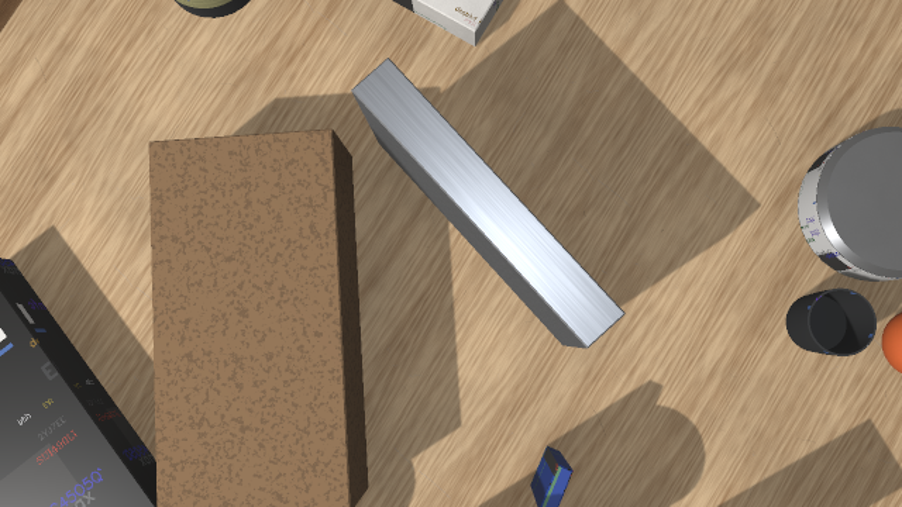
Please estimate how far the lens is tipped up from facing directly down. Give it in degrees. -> 6 degrees
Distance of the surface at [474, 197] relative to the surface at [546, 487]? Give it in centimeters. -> 15 centimetres
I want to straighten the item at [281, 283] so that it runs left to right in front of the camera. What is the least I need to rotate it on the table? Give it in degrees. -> 86 degrees
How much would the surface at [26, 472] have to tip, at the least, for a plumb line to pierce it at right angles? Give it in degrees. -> 0 degrees
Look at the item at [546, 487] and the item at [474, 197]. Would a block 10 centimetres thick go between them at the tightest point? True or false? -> False
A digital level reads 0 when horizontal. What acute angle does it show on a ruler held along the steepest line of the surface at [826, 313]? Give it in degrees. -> 0 degrees
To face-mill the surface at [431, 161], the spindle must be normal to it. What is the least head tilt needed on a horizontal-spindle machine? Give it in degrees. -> 89 degrees
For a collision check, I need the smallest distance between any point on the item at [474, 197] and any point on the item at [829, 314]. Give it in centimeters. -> 11 centimetres
